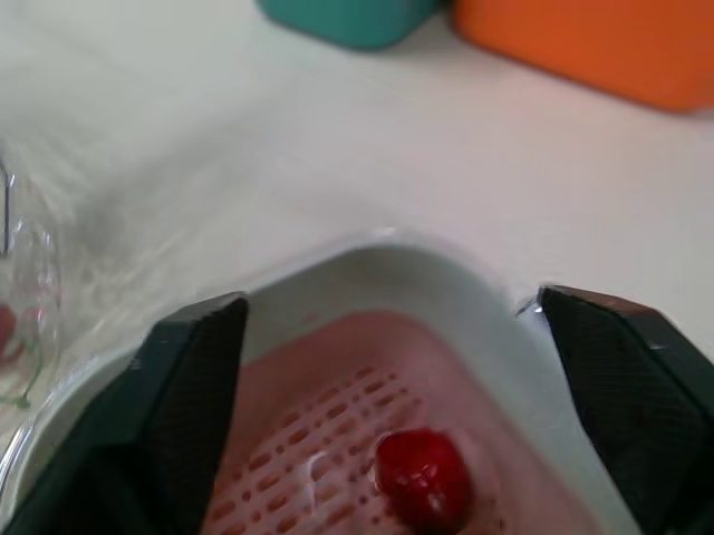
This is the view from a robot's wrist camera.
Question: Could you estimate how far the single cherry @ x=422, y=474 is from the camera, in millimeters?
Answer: The single cherry @ x=422, y=474 sits about 149 millimeters away.

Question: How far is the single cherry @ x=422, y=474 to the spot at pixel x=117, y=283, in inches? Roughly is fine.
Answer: About 7 inches, straight-line.

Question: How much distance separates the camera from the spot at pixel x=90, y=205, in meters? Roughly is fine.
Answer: Around 0.25 meters.

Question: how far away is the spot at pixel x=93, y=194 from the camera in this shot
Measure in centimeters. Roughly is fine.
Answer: The depth is 26 centimeters.

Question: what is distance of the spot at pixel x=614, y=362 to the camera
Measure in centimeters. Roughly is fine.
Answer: About 7 centimeters from the camera.

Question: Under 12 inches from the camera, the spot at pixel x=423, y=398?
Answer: yes

